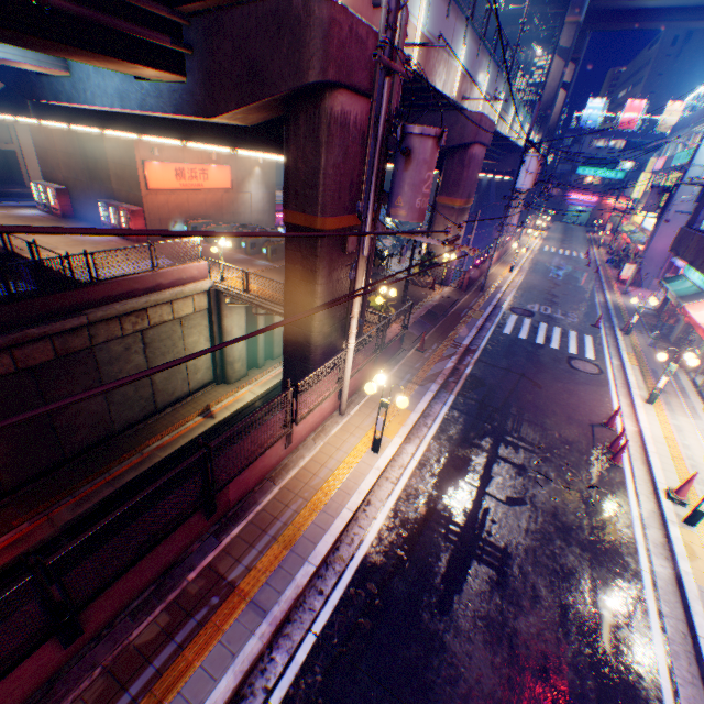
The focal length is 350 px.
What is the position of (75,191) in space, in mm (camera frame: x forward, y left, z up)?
(25172, 19784, 11445)

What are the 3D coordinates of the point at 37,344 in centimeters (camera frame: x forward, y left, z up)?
(1241, 1108, 25)

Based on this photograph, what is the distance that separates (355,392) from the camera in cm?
1128

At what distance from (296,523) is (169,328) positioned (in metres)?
13.2

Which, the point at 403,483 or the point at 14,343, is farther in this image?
the point at 14,343

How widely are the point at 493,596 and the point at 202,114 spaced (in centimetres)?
1290

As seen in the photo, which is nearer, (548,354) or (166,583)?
(166,583)

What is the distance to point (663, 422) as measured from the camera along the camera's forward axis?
38.9ft

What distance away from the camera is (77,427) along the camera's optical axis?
14.6 metres

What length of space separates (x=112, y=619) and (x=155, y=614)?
0.59 metres

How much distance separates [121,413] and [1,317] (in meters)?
6.19

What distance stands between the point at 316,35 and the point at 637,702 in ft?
42.9

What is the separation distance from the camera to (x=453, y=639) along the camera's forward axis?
5887 millimetres

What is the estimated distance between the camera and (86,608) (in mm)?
4867

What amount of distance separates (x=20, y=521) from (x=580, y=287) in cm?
3465

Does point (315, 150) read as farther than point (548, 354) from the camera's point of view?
No

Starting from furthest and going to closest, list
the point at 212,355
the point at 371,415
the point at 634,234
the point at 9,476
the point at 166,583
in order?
1. the point at 634,234
2. the point at 212,355
3. the point at 9,476
4. the point at 371,415
5. the point at 166,583

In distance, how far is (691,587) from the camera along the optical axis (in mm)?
6926

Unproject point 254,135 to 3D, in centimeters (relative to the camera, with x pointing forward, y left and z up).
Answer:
(1036, 287, 636)

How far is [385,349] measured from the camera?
11.8 metres

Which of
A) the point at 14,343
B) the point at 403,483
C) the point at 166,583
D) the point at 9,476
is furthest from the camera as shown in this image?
the point at 9,476

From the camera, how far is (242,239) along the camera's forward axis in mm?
23922

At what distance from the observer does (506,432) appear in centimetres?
1078
